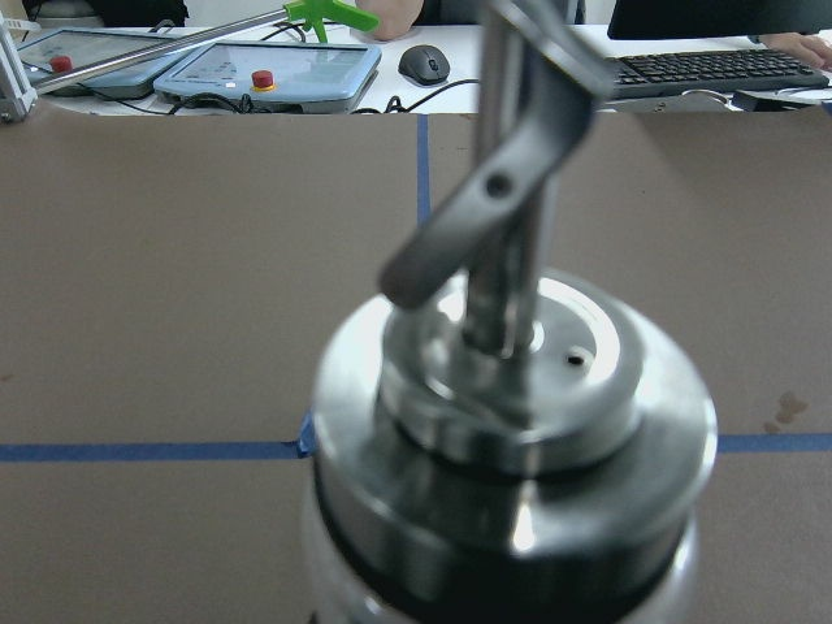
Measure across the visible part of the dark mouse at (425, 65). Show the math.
True size ~ 8.3 cm
Opposite edges: (398, 65), (449, 65)
Size in pixels = 449 - 398 = 51 px
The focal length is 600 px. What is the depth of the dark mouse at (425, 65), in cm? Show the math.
Distance = focal length * true size / size in pixels = 600 * 8.3 / 51 = 97.6 cm
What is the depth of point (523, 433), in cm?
12.0
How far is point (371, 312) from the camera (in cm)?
15.8
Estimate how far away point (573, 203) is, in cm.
46.4
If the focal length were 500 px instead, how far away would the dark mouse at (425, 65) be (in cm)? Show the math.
Distance = focal length * true size / size in pixels = 500 * 8.3 / 51 = 81.4 cm
